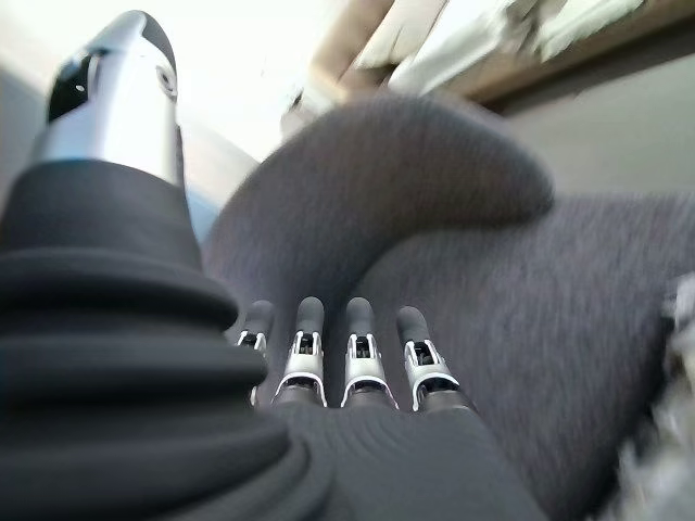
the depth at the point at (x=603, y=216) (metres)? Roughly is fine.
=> 0.46 m
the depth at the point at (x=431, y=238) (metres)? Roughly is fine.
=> 0.72 m
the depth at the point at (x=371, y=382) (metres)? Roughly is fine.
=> 0.11 m
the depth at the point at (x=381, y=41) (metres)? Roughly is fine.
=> 2.12 m
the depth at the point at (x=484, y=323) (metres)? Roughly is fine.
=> 0.48 m
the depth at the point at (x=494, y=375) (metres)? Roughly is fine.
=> 0.42 m
